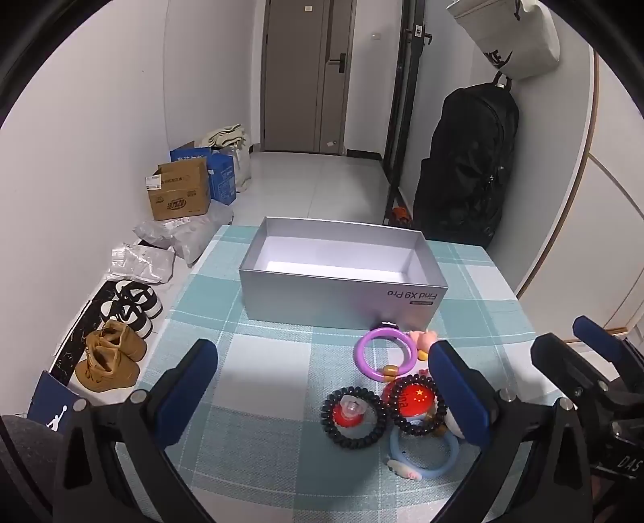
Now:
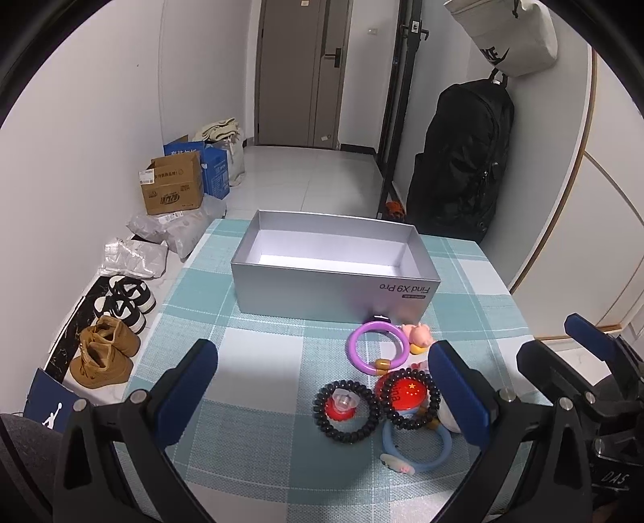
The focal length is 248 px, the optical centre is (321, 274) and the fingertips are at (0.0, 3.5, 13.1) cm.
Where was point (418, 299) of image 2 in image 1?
[426, 306]
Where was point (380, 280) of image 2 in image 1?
[388, 286]
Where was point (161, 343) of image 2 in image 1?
[168, 349]
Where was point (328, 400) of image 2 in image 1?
[336, 406]
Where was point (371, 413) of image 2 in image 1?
[379, 420]
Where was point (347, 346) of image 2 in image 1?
[355, 353]
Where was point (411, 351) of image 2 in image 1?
[419, 357]
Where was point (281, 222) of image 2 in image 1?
[289, 228]
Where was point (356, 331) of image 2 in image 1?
[363, 337]
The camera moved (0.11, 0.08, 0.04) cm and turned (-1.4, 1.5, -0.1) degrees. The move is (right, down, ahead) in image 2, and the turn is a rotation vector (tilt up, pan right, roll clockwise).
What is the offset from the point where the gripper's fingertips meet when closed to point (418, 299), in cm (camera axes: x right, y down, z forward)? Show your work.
In image 1: (426, 306)
Lens distortion: small
Corrected for the turn = (426, 306) rotated by (1.4, -1.5, 0.1) degrees = (418, 300)
Parallax in y = 300 − 299 = 1 px, too small to triangulate
Estimated depth ≈ 21.5 cm
Right of the camera ≈ 8.9 cm
Down from the camera ≈ 2.4 cm
From the fingertips = (right, down, depth) − fingertips = (8.9, 2.4, 21.5) − (0.0, 3.5, 13.1) = (8.9, -1.1, 8.4) cm
Between the fingers? no
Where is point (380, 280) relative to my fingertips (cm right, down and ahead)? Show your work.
In image 1: (388, 286)
Lens distortion: small
Corrected for the turn = (388, 286) rotated by (1.4, -1.5, 0.1) degrees = (381, 280)
Parallax in x = 381 − 380 = 1 px, too small to triangulate
Estimated depth ≈ 20.1 cm
Right of the camera = (x − centre x) × depth / focal length = (380 − 321) × 20.1 / 248 = 4.8 cm
Down from the camera = (y − centre y) × depth / focal length = (280 − 274) × 20.1 / 248 = 0.5 cm
From the fingertips = (right, down, depth) − fingertips = (4.8, 0.5, 20.1) − (0.0, 3.5, 13.1) = (4.8, -3.0, 7.0) cm
Between the fingers? no
